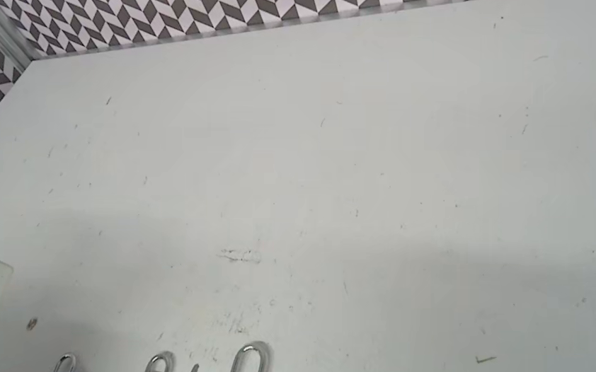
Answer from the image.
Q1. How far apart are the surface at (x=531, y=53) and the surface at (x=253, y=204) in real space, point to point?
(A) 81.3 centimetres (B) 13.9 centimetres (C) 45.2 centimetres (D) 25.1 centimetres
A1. D

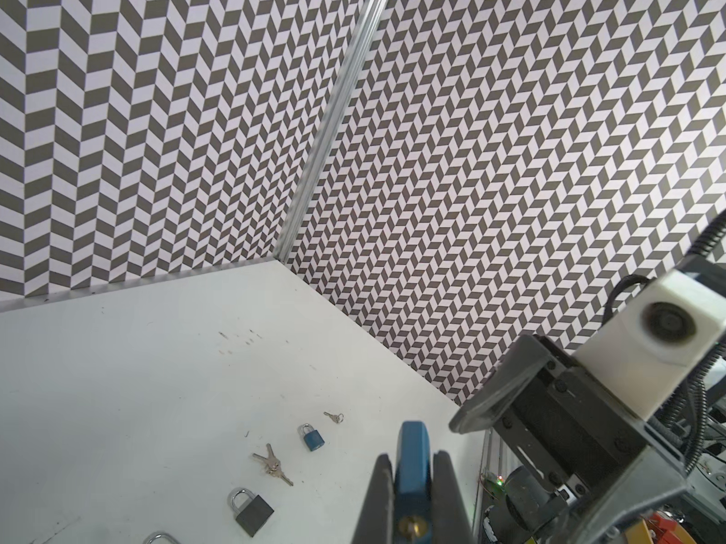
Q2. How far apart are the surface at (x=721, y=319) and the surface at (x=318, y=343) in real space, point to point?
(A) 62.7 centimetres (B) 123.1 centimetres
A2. A

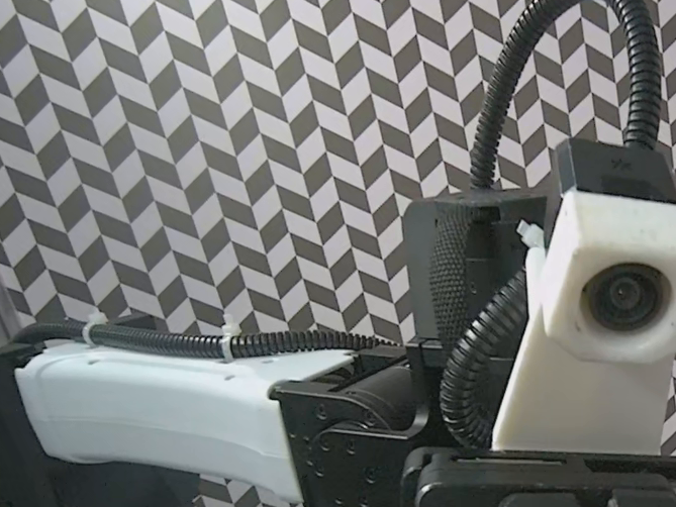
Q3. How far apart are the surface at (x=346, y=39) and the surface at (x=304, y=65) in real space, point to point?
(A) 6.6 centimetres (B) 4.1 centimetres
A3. B

